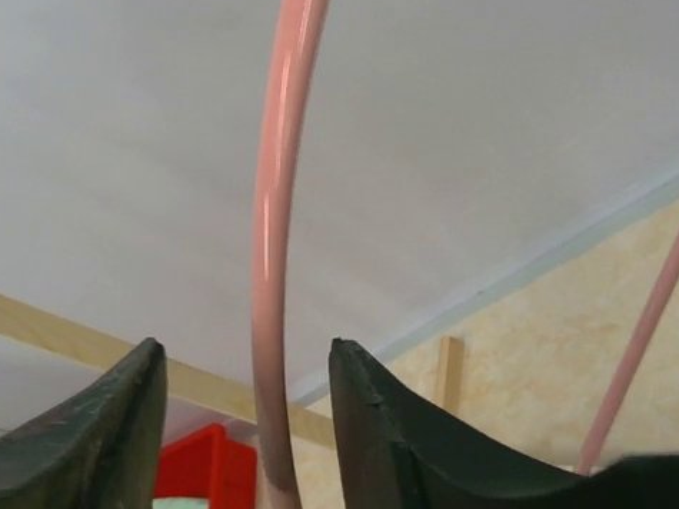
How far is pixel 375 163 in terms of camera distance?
22.09 inches

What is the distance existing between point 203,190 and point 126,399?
484 millimetres

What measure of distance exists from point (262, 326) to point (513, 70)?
0.44 meters

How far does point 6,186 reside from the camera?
53.2 cm

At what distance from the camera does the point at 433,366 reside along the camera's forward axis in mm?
688

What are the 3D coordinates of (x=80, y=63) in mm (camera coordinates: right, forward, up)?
(-197, 450, 145)

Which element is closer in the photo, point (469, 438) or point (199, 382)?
point (469, 438)

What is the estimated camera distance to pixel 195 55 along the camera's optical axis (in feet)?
1.50

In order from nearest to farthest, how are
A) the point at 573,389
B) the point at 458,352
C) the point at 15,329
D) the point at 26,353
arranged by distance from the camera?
the point at 15,329
the point at 573,389
the point at 458,352
the point at 26,353

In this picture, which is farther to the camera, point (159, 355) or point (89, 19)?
point (89, 19)

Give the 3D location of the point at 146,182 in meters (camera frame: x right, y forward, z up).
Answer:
(-0.177, 0.551, 0.066)

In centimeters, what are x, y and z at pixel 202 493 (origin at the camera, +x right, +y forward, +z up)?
(-20.4, 88.8, -35.3)

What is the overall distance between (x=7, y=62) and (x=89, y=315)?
13.19 inches

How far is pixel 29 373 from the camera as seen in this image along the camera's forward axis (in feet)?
2.54

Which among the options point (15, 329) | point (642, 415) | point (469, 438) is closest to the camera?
point (469, 438)

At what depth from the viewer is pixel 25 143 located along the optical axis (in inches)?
19.69

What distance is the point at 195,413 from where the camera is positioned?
34.70 inches

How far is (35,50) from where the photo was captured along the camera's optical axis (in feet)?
1.43

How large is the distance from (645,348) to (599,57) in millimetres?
235

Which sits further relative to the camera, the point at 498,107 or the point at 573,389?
the point at 573,389

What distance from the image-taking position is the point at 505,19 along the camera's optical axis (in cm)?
46.8

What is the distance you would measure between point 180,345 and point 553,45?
20.64 inches

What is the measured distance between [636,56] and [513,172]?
132mm
